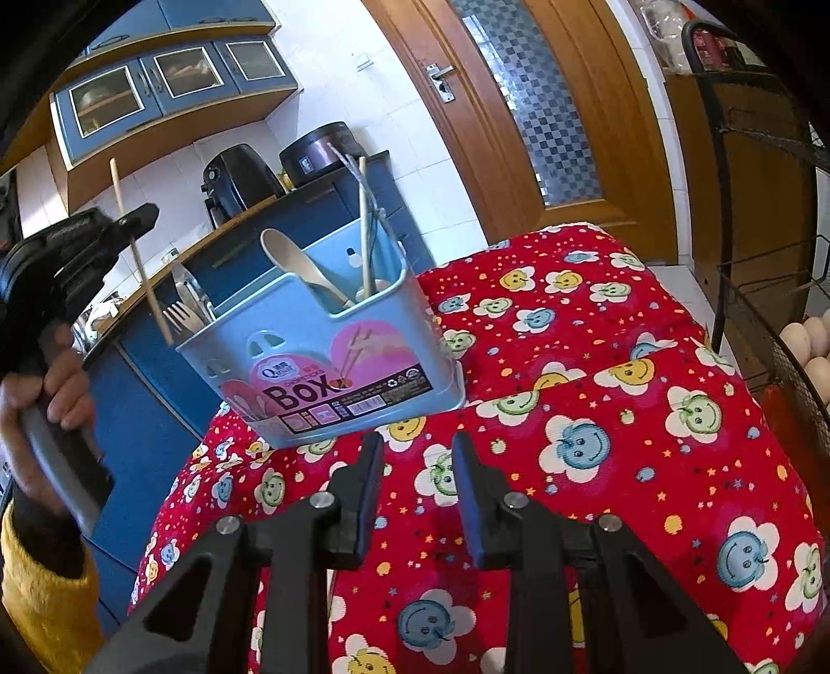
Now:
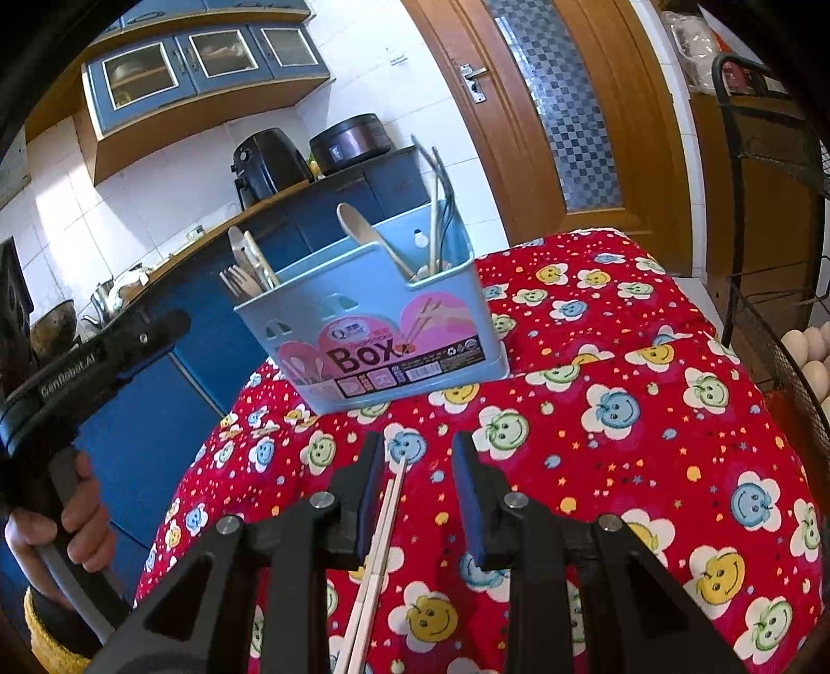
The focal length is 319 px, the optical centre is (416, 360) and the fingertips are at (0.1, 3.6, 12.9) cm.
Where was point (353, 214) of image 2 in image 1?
[281, 239]
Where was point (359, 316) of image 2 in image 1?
[285, 353]
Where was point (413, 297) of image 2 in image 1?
[340, 328]
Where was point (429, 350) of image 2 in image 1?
[368, 383]
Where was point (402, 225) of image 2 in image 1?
[333, 245]
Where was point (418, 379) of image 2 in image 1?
[361, 413]
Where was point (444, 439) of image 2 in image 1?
[389, 479]
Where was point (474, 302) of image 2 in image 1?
[411, 327]
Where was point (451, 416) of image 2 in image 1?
[395, 454]
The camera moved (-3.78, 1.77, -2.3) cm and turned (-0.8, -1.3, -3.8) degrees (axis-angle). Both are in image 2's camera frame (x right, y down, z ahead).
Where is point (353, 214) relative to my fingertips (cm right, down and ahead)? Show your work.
Same point in image 1: (281, 239)
Lens distortion: too large to triangulate
Depth by eye ≈ 22.6 cm
Right of the camera ≈ -4.9 cm
Down from the camera ≈ -11.3 cm
Offset = (right, down, depth) - fingertips = (-4.9, -11.3, 22.6) - (0.1, 3.6, 12.9) = (-5.0, -14.9, 9.7) cm
Would closing now pinch that exact spot? no
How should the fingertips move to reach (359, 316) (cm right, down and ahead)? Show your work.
Same point in image 1: (285, 353)
Lens distortion: too large to triangulate
Depth by eye ≈ 21.5 cm
Right of the camera = (x - centre x) × depth / focal length = (359 - 416) × 21.5 / 319 = -3.8 cm
Down from the camera = (y - centre y) × depth / focal length = (316 - 360) × 21.5 / 319 = -3.0 cm
Offset = (right, down, depth) - fingertips = (-3.8, -3.0, 21.5) - (0.1, 3.6, 12.9) = (-3.9, -6.6, 8.6) cm
Would closing now pinch that exact spot? no
